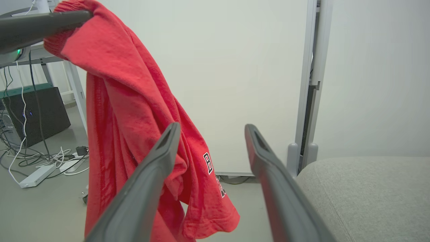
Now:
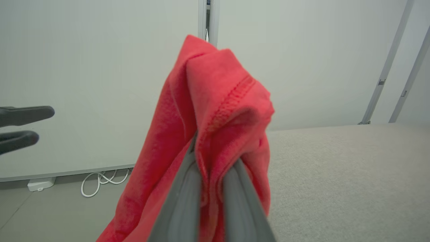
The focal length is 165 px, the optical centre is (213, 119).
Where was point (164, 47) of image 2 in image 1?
[269, 59]
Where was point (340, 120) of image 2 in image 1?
out of view
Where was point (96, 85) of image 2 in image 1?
[204, 97]
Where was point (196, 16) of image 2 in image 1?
[306, 23]
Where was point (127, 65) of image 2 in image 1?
[232, 79]
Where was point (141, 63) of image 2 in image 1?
[245, 76]
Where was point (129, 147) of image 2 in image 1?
[224, 155]
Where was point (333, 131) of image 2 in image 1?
out of view
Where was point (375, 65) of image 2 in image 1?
out of view
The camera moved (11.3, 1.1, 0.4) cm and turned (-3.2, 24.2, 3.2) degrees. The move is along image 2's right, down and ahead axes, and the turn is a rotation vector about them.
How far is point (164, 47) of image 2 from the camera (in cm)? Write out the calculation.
Match in image 1: (269, 59)
Lens distortion: small
Without the rotation = (269, 59) rotated by (3.2, -24.2, -3.2) degrees = (194, 50)
Shift in x = 194 - 164 = 30 px
Pixels from centre = 194 - 213 = -19 px
Depth = (focal length * move right - pixels from centre * move ahead) / shift = (165 * 11.3 - (-19) * 0.4) / 30 = (1864.5 - (-7.6)) / 30 = 1872.1 / 30 = 62.4 cm
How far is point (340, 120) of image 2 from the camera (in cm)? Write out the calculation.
Match in image 1: out of view, so can't triangulate
Estimated depth ~ 104.3 cm
